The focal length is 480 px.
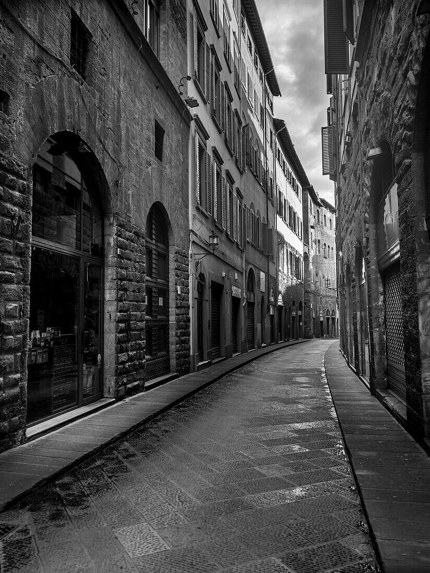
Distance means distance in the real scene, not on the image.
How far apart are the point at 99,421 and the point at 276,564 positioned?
3694 mm

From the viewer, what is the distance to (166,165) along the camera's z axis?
378 inches

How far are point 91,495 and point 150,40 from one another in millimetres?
8587

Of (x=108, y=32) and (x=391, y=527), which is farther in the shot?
(x=108, y=32)

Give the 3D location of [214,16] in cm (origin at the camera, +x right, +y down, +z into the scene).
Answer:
(-2, -801, 1432)

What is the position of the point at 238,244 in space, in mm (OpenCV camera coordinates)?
(835, -1511, 17391)

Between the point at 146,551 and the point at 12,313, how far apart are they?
2.63m

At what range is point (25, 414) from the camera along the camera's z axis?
464 cm

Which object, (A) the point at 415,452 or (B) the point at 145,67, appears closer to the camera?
(A) the point at 415,452

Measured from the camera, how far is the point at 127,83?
25.1 ft

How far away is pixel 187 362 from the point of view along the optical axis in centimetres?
1084

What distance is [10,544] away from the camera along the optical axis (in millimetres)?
2686

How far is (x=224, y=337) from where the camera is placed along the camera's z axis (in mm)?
15070

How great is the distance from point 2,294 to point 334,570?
3.42 meters

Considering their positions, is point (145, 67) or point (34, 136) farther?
point (145, 67)

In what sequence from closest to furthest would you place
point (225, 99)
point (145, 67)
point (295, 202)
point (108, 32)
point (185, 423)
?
point (185, 423), point (108, 32), point (145, 67), point (225, 99), point (295, 202)

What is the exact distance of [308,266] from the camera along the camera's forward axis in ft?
129

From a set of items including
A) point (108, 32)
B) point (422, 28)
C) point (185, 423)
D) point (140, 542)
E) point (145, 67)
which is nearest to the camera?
point (140, 542)

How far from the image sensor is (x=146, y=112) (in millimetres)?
8523

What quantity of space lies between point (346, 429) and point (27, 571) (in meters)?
3.67

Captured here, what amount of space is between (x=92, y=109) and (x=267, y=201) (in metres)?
18.5

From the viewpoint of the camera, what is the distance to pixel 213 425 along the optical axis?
5793 mm

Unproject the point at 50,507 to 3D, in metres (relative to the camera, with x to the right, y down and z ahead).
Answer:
(-1.10, 1.48, 3.22)
